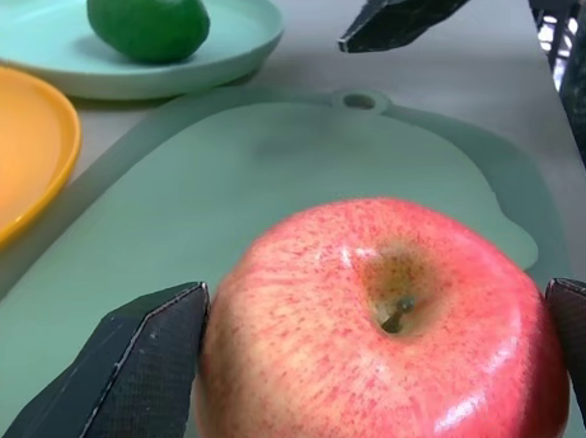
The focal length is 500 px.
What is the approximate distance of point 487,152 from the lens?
0.25 meters

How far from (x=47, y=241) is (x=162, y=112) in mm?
105

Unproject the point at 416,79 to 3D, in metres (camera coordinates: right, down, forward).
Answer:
(0.080, -0.090, 0.323)

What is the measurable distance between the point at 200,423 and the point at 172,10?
0.815ft

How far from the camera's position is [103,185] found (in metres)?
0.22

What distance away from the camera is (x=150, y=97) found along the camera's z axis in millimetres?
272

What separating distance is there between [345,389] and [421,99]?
0.26 meters

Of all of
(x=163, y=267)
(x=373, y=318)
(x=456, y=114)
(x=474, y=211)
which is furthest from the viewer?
(x=456, y=114)

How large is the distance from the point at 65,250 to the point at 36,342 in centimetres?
4.1

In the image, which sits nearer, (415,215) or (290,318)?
(290,318)

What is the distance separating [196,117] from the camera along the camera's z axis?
0.877ft

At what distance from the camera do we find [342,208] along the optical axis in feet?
0.37

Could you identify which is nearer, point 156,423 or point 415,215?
point 156,423

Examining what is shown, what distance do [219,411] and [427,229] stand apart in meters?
0.06

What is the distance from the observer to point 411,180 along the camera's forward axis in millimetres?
229

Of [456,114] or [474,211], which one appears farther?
[456,114]

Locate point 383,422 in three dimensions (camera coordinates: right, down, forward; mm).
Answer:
(13, 30, 72)

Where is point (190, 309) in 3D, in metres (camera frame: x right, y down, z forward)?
(-0.019, 0.017, 0.092)

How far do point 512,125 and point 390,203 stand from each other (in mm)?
207

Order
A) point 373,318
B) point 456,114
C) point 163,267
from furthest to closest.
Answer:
point 456,114 > point 163,267 > point 373,318

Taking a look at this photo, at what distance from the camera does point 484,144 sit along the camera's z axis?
0.856 feet

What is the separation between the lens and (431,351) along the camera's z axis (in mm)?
82

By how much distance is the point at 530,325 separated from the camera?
88 mm
